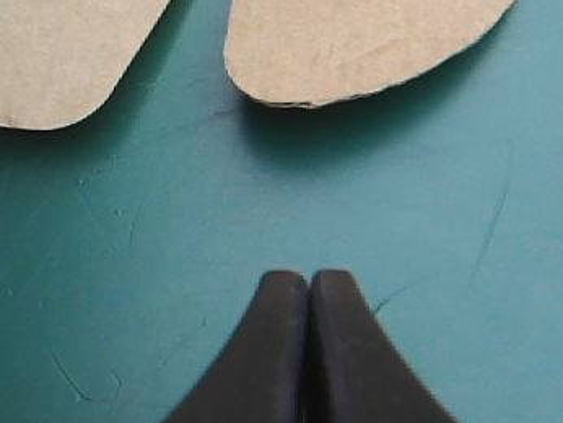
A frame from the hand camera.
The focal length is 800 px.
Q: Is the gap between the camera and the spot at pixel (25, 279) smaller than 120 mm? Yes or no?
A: no
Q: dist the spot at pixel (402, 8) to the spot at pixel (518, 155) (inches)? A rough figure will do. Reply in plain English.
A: The Euclidean distance from the spot at pixel (402, 8) to the spot at pixel (518, 155) measures 2 in.
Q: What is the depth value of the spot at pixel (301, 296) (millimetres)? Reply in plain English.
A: The spot at pixel (301, 296) lies at roughly 110 mm from the camera.
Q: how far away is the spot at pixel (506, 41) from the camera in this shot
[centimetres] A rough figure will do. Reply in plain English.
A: The z-distance from the camera to the spot at pixel (506, 41) is 23 cm.
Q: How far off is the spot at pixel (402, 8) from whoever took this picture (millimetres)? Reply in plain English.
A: Looking through the camera, the spot at pixel (402, 8) is about 229 mm away.
